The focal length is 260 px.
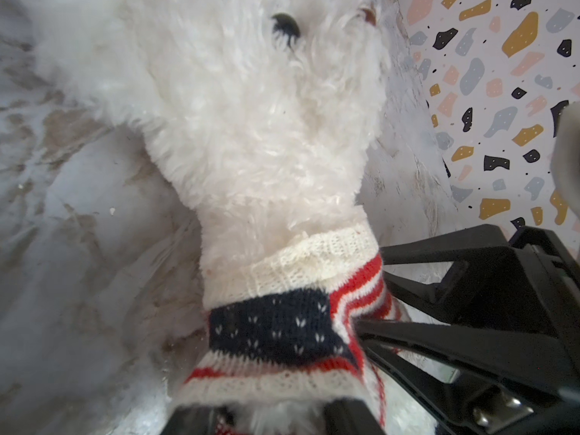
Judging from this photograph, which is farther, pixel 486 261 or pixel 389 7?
pixel 389 7

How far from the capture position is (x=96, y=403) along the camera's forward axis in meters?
0.107

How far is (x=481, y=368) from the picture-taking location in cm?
10.4

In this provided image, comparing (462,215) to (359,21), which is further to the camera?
(462,215)

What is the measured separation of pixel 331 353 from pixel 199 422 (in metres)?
0.042

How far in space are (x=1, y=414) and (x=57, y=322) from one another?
0.034 metres

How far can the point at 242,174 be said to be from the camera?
3.93 inches

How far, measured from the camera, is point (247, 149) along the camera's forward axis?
9.7cm

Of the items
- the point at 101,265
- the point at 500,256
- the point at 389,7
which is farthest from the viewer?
the point at 389,7

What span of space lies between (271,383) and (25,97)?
0.162m

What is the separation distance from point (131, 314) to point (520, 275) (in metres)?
0.192

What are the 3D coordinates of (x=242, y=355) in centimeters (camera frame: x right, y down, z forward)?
(-1.5, 4.0, 7.8)

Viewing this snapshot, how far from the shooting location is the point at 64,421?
0.099 metres

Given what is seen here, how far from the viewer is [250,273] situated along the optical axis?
0.304 feet

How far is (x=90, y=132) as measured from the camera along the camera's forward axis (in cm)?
13.2

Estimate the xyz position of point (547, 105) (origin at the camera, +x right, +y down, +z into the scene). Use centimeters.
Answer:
(45.8, -18.6, 51.6)

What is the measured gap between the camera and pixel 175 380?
131mm

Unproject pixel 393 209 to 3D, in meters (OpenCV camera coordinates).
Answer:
(0.135, -0.009, 0.354)

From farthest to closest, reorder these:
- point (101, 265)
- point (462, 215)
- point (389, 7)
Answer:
1. point (462, 215)
2. point (389, 7)
3. point (101, 265)

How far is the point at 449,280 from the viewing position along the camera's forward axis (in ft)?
0.529

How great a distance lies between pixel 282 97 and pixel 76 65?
0.068 m

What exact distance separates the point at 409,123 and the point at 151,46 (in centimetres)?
47.1

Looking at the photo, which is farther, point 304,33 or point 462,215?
point 462,215
